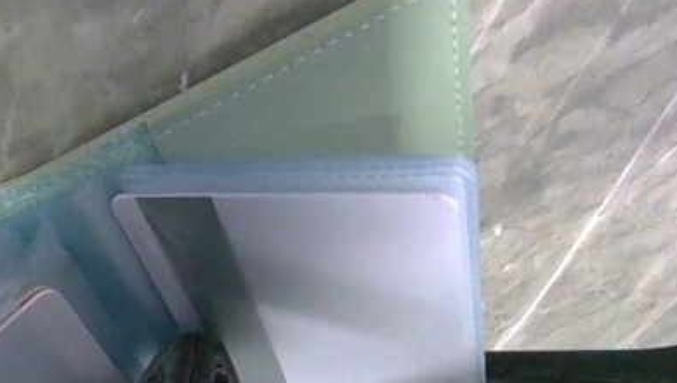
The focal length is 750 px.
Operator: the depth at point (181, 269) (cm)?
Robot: The depth is 13.1 cm.
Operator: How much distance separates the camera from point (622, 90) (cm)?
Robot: The depth is 18.7 cm.
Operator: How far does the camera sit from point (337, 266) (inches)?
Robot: Looks like 4.8 in.
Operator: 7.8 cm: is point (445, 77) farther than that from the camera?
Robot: Yes
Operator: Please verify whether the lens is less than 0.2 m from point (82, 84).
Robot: Yes
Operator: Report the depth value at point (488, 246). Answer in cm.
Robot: 19.3 cm, roughly.
